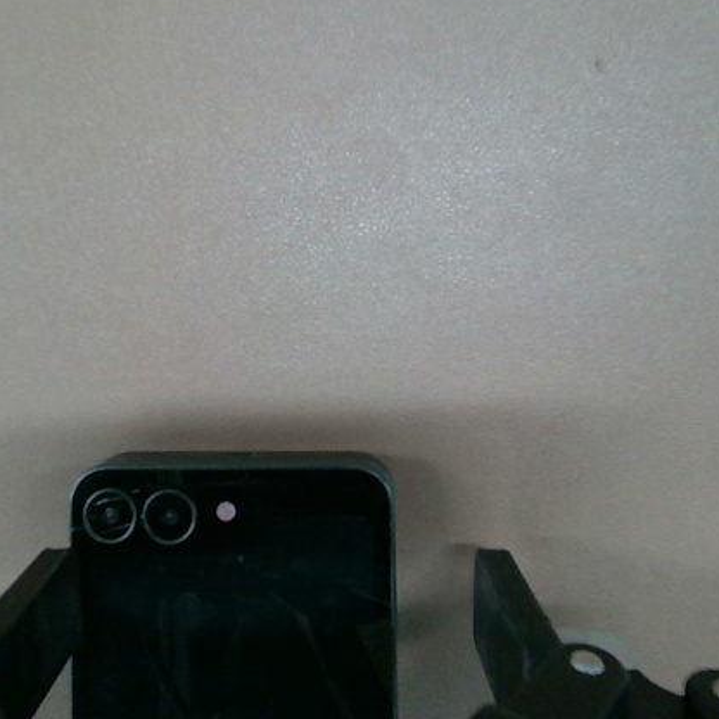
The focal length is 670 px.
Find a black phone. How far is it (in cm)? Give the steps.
Pixel: (239, 571)
Opposite edges: (82, 585), (393, 585)
Apparent size = 393 − 82 = 311 px
Physical size ≈ 6.6 cm
Depth = focal length × physical size ÷ apparent size = 670 × 6.6 ÷ 311 = 14.2 cm
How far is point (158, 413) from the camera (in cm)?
15.9
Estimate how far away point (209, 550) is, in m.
0.142
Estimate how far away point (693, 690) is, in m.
0.096
